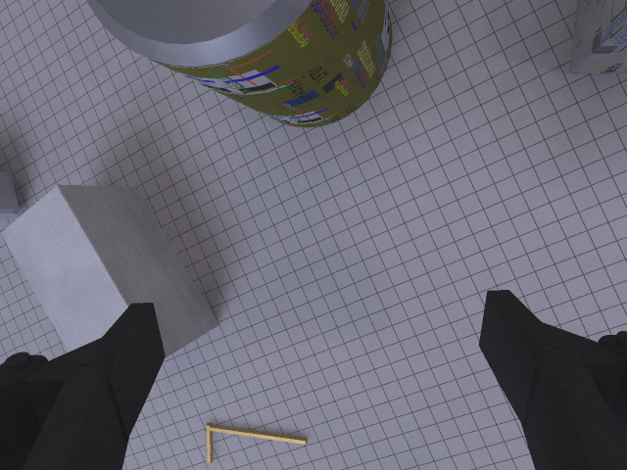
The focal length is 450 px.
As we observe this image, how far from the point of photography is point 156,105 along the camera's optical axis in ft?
0.76

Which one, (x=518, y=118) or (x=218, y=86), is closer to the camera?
(x=218, y=86)

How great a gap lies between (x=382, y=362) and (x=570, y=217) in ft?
0.34

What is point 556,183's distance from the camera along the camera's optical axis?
18.6 cm

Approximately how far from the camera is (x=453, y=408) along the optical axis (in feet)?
0.67

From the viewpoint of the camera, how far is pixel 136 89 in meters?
0.23

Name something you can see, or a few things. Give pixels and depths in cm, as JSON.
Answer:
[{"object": "block", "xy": [105, 265], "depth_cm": 18.4}, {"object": "hex key", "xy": [248, 434], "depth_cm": 23.0}]

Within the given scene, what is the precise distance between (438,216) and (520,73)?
68 millimetres

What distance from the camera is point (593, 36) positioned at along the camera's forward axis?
0.509 ft

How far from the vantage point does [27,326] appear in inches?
10.41

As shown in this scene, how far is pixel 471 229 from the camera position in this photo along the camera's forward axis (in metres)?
0.20

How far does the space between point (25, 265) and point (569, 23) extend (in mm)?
249

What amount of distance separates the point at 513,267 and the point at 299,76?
0.12m

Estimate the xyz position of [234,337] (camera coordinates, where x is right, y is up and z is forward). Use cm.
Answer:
(-4.1, -5.3, 23.0)

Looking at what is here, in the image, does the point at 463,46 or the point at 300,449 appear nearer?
the point at 463,46

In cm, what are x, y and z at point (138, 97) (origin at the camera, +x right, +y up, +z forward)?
(-9.1, 7.2, 23.3)

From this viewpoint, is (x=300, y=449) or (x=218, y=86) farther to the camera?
(x=300, y=449)

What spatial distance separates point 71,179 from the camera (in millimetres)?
248
